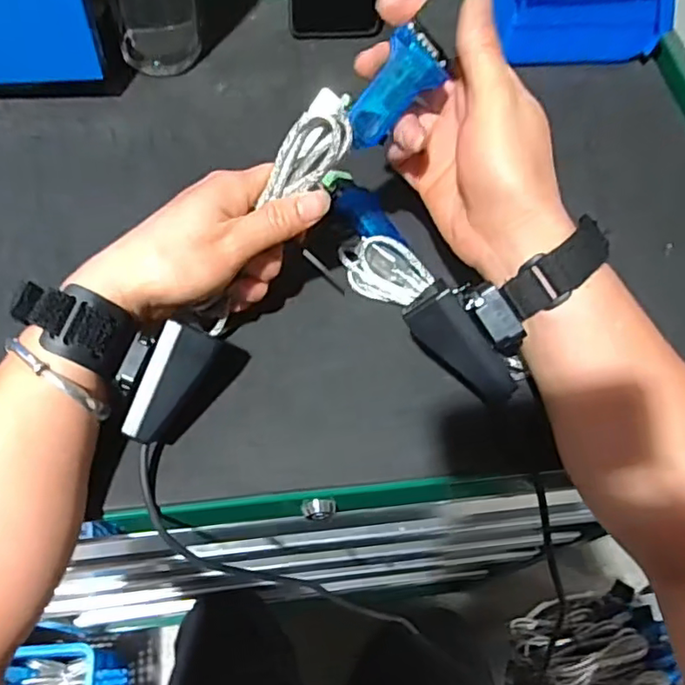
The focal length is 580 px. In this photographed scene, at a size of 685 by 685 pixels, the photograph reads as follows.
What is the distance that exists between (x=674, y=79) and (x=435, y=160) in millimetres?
313

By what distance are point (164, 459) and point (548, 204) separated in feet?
0.813

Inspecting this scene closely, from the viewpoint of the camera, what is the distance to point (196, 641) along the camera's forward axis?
24.91 inches

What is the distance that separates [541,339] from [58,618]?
2.393 ft

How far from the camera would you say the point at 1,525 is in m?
0.247

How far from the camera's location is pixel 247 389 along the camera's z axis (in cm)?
36.0

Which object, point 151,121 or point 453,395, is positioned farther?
point 151,121

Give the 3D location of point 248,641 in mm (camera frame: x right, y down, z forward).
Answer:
(-116, 371, 665)

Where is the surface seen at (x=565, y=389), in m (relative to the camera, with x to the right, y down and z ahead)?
(0.120, 0.027, 0.327)

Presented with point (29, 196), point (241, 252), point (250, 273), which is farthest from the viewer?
point (29, 196)

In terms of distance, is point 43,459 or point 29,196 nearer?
point 43,459

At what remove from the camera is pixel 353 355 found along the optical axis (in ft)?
1.235

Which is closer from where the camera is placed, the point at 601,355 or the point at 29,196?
the point at 601,355

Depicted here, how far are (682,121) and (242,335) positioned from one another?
0.413 meters

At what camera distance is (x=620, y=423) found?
315 millimetres

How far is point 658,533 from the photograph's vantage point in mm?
314

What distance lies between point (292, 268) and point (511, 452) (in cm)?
18.4

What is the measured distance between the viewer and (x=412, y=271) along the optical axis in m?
0.400

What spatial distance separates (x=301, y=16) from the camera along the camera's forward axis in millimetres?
533

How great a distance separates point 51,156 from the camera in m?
0.442

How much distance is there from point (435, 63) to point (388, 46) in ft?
0.089

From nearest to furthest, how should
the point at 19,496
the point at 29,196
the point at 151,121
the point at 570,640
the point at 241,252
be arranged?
the point at 19,496 → the point at 241,252 → the point at 29,196 → the point at 151,121 → the point at 570,640

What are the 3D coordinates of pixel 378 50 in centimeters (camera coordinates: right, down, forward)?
(1.7, -15.3, 34.1)
